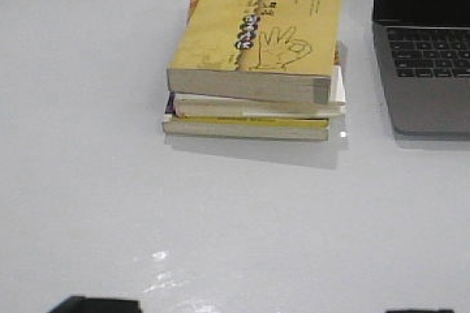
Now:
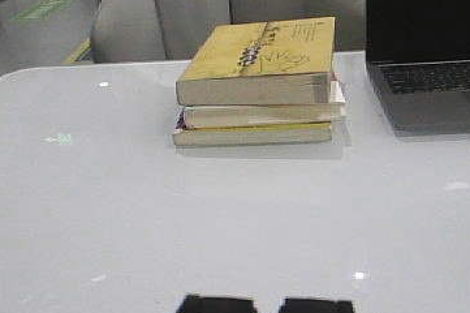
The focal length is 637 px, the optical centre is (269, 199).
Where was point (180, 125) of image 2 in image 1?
[170, 110]
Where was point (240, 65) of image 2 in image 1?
[237, 48]
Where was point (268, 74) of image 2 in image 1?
[267, 71]
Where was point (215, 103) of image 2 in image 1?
[208, 93]
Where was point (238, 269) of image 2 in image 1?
out of view
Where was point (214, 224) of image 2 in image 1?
[201, 255]
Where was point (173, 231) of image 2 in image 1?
[160, 261]
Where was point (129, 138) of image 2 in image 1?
[116, 114]
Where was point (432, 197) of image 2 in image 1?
[423, 236]
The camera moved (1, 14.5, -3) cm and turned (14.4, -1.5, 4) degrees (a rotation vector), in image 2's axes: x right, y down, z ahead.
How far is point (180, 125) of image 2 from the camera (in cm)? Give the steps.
Match in image 1: (170, 110)
Lens distortion: small
Without the rotation = (170, 110) rotated by (-14.4, 1.5, -4) degrees = (187, 277)
Disparity in y = 277 - 125 = 152 px
Pixels from centre = 277 - 199 = 78 px
Depth = (focal length * move down - pixels from centre * move ahead) / disparity = (637 * 14.5 - 78 * (-3)) / 152 = (9236.5 - (-234)) / 152 = 9470.5 / 152 = 62.3 cm
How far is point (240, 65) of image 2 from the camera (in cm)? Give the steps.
Match in image 1: (237, 48)
Lens distortion: small
Without the rotation = (237, 48) rotated by (-14.4, 1.5, -4) degrees = (250, 213)
Disparity in y = 213 - 65 = 148 px
Pixels from centre = 213 - 199 = 14 px
Depth = (focal length * move down - pixels from centre * move ahead) / disparity = (637 * 14.5 - 14 * (-3)) / 148 = (9236.5 - (-42)) / 148 = 9278.5 / 148 = 62.7 cm
